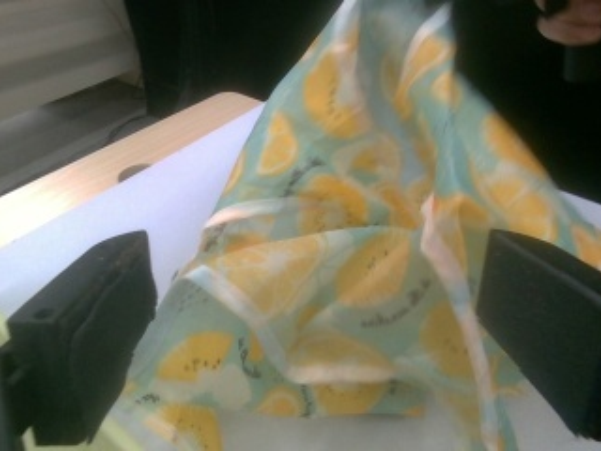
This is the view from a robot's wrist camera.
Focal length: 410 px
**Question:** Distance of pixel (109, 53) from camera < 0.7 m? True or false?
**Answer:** False.

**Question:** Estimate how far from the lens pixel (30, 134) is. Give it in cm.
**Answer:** Roughly 166.0 cm.

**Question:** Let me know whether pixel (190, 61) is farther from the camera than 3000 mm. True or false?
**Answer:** False.

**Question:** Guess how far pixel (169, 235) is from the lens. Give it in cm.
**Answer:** Roughly 36.6 cm.

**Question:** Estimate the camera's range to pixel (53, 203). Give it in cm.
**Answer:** Roughly 41.5 cm.

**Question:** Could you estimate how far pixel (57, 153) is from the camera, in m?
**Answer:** Roughly 1.580 m.

